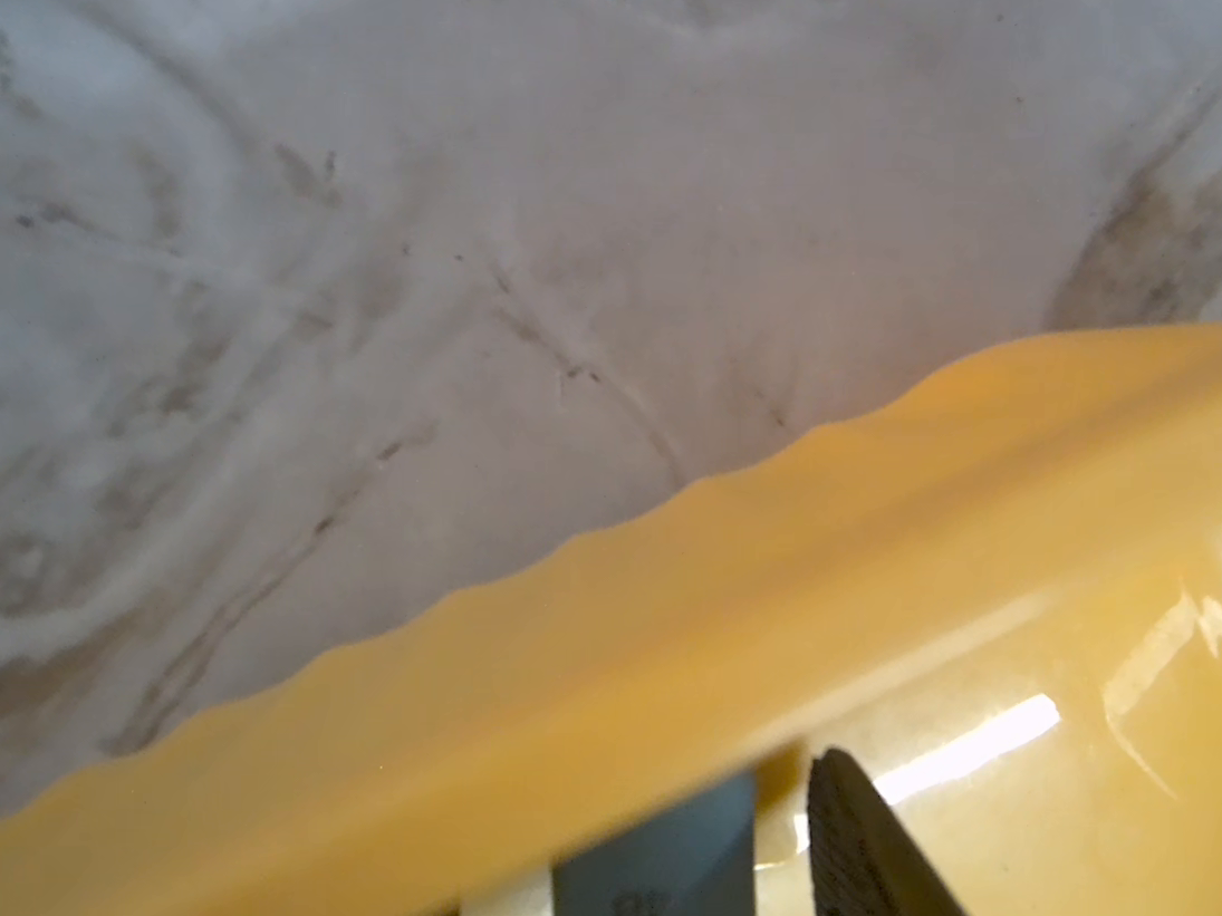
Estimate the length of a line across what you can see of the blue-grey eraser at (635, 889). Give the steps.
Real size ~ 2.4 cm
Opposite edges: (553, 914), (753, 854)
Apparent size = sqrt((753 - 553)**2 + (914 - 854)**2) = 209 px
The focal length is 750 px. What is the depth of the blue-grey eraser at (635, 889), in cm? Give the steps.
Distance = focal length * real size / apparent size = 750 * 2.4 / 209 = 8.6 cm
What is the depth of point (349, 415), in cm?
9.2
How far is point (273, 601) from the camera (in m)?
0.093
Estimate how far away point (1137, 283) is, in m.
0.102
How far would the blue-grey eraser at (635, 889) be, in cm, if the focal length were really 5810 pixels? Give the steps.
Distance = focal length * real size / apparent size = 5810 * 2.4 / 209 = 66.7 cm
